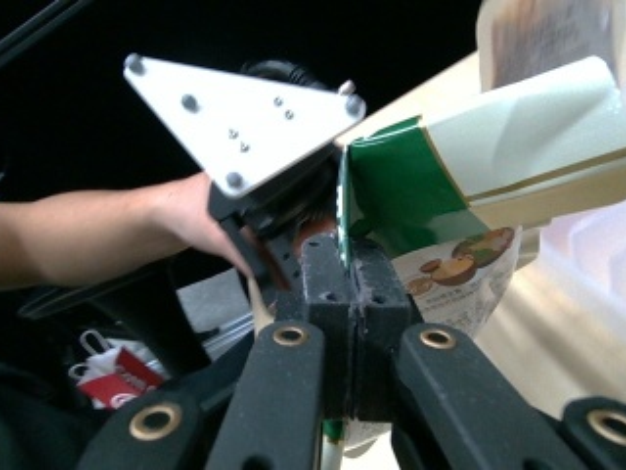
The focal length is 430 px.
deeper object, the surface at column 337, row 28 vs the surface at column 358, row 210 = The surface at column 337, row 28
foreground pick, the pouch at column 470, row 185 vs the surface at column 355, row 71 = The pouch at column 470, row 185
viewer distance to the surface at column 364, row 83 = 1137 millimeters
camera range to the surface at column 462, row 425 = 51 millimeters
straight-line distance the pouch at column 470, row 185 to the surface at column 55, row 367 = 1345 millimeters
